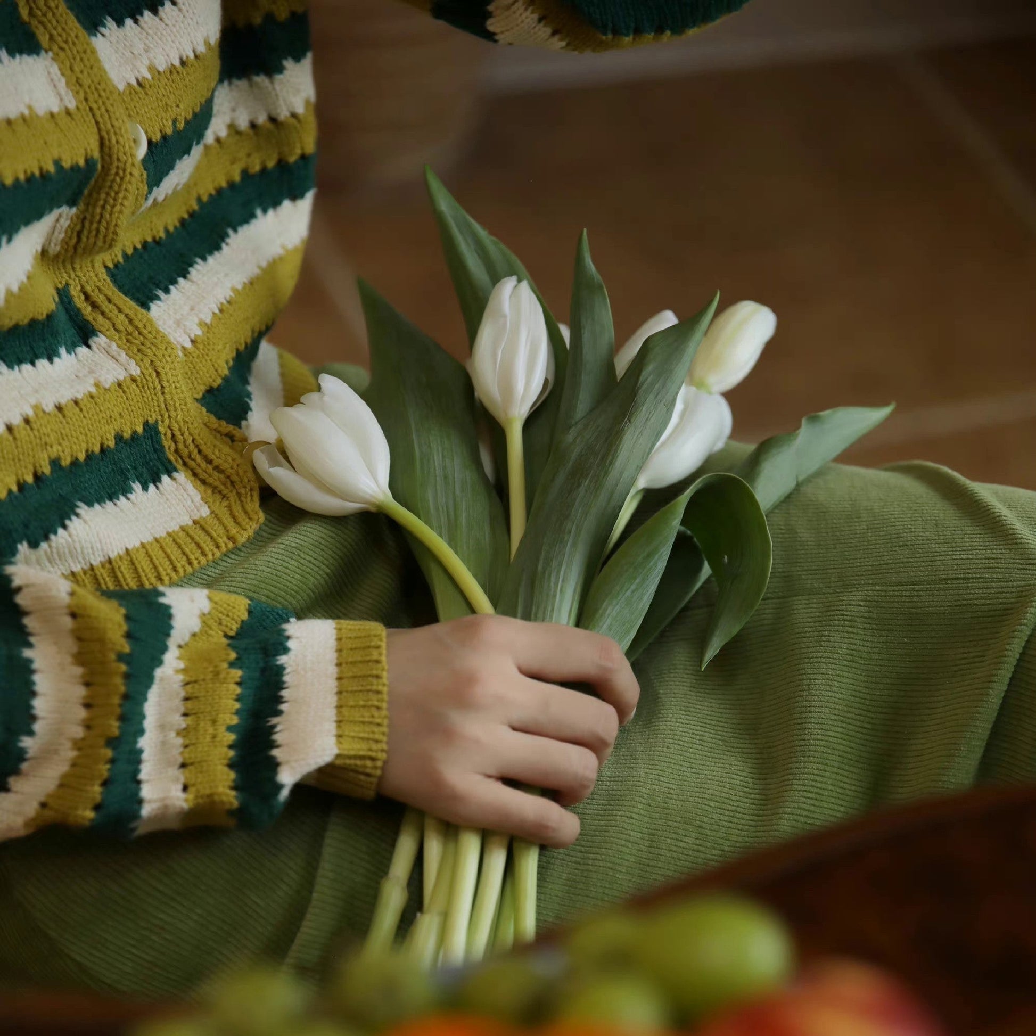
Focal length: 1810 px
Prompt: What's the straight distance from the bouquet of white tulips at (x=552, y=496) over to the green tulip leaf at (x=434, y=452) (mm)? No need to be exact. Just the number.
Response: 60

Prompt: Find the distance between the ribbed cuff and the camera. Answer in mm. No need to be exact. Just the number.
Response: 664

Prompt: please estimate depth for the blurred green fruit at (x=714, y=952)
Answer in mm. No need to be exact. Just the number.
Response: 411

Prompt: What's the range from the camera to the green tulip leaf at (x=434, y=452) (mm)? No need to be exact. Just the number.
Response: 743

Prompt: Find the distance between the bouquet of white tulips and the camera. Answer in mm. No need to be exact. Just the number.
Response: 712

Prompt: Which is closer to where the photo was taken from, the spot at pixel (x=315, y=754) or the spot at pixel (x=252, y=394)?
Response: spot at pixel (x=315, y=754)

